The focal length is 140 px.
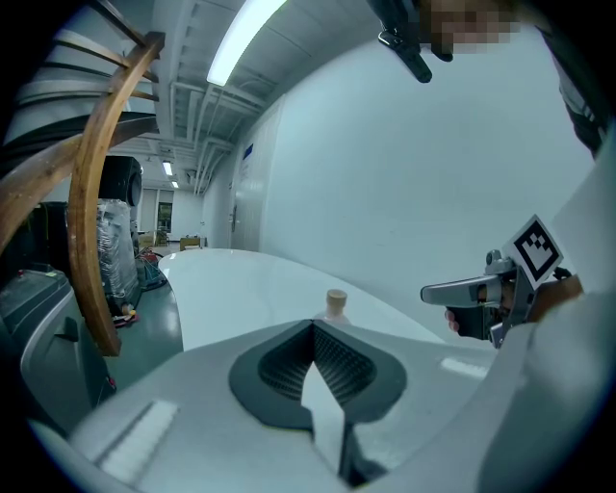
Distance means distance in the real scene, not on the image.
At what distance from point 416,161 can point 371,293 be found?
471mm

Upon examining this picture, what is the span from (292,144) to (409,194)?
2.533 feet

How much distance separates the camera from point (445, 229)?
327 mm

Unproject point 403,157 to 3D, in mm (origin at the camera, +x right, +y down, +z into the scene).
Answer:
(308, -297, 396)

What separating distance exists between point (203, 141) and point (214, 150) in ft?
0.835

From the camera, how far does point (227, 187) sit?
1.977m

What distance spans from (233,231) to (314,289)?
62.46 inches

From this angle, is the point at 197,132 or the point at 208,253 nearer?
the point at 208,253

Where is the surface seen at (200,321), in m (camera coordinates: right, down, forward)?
(-0.216, 0.146, 0.228)

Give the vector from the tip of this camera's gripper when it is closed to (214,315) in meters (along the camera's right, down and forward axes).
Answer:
(-0.210, 0.090, 0.146)

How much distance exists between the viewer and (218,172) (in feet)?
9.089

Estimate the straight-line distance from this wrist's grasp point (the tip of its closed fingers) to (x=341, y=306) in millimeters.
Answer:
78

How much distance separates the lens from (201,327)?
21.2 cm

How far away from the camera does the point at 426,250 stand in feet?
1.197

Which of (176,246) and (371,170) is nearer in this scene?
(371,170)

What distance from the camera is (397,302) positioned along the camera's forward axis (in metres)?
0.419

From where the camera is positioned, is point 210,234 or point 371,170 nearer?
point 371,170

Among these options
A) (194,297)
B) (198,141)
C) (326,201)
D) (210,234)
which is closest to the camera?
(194,297)

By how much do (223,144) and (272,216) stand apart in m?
1.997

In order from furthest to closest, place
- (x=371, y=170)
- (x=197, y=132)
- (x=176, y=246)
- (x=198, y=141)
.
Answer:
(x=176, y=246)
(x=198, y=141)
(x=197, y=132)
(x=371, y=170)

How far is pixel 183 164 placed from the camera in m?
2.552

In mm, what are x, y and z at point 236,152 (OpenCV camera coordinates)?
(-1097, -1377, 1797)

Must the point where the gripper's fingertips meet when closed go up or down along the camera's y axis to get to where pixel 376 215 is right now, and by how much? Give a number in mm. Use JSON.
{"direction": "up", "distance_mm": 162}

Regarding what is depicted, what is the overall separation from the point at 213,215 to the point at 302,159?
3072mm

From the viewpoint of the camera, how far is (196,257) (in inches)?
23.58

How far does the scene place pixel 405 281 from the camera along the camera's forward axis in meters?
0.407

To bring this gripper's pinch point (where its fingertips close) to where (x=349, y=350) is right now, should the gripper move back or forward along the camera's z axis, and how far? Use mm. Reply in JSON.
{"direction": "back", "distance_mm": 44}
